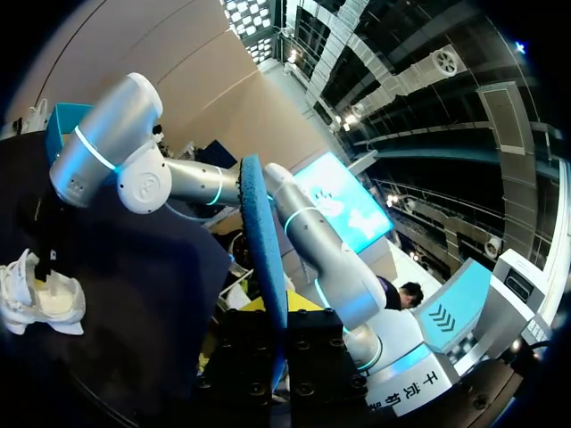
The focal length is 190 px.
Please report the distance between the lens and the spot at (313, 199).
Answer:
182.6 centimetres
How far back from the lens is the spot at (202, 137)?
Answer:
218.7 centimetres
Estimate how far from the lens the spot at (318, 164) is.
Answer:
188.9 centimetres
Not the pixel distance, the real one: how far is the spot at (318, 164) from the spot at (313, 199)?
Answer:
38.5 centimetres
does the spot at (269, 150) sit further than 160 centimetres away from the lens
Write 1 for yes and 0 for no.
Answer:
1
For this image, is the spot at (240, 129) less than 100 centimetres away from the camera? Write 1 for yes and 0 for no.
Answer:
0
